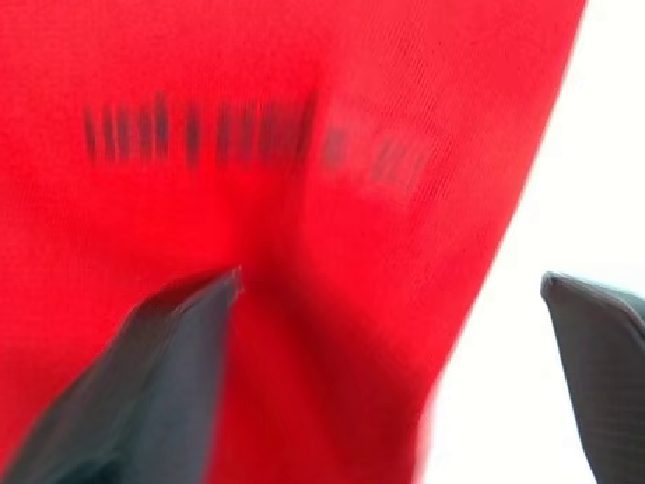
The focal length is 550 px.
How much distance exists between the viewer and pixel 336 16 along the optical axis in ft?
0.327

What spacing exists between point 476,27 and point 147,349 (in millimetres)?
84

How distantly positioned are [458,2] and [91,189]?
0.252ft

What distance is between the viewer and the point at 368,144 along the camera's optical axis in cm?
10.0

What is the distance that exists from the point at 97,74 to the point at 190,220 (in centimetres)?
3.0

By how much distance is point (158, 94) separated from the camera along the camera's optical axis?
3.88 inches

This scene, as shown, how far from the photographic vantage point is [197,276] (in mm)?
91

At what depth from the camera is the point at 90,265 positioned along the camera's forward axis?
10.0cm

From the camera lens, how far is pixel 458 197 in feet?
0.342

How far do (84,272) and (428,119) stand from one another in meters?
0.068

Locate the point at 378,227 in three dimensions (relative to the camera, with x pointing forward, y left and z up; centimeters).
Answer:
(10.0, -1.0, 0.3)

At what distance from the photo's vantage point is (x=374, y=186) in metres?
0.100

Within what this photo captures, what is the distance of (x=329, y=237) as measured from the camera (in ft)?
0.328

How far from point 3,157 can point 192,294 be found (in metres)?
0.044

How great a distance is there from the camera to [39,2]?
95mm

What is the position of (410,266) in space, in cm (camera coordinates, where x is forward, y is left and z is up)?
(10.1, -1.7, -0.5)

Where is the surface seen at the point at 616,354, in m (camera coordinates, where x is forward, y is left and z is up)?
(0.073, -0.041, -0.016)

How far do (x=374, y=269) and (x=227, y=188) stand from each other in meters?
0.031
